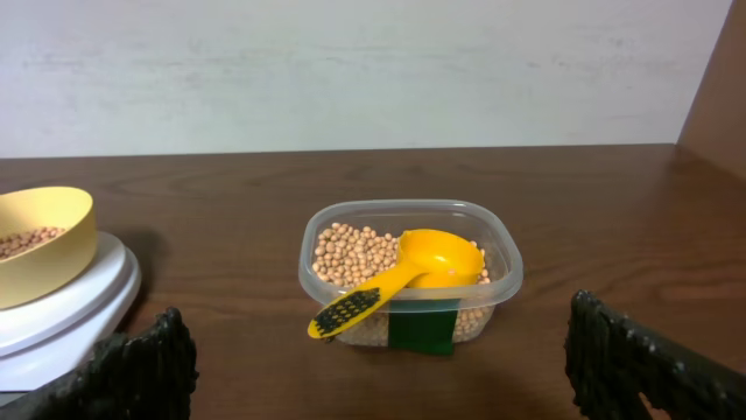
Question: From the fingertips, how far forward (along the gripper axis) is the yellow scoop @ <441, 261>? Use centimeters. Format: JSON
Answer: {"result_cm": 15.7}

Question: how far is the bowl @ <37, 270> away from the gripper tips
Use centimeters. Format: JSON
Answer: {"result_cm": 28.6}

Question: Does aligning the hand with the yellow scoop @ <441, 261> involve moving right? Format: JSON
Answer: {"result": true}

